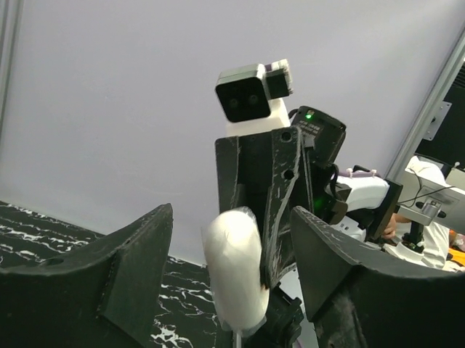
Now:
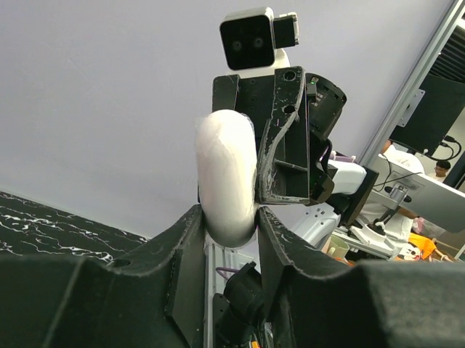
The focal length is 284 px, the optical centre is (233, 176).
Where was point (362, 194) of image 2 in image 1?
[387, 207]
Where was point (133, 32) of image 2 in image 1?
[161, 68]
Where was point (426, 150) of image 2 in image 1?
[457, 163]
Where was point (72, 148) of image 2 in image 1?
[108, 175]
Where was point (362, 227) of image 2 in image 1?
[397, 244]
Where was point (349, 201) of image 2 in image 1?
[373, 215]
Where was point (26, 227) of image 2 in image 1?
[69, 249]
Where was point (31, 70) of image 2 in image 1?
[74, 107]
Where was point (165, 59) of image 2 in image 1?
[190, 89]
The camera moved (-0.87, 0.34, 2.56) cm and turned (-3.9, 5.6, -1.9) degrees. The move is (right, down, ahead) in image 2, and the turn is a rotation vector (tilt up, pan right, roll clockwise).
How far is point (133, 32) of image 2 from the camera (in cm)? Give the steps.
Same point in image 1: (161, 68)
Lens distortion: small
Without the rotation = (161, 68) rotated by (3.9, -5.6, 1.9) degrees = (132, 39)
Disparity in y = 39 − 32 = 7 px, too small to triangulate
Depth ≈ 63.2 cm
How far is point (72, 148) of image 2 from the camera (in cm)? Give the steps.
Same point in image 1: (108, 175)
Lens distortion: small
Without the rotation = (108, 175) rotated by (3.9, -5.6, 1.9) degrees = (73, 150)
Disparity in y = 150 − 148 = 2 px, too small to triangulate
Depth ≈ 70.4 cm
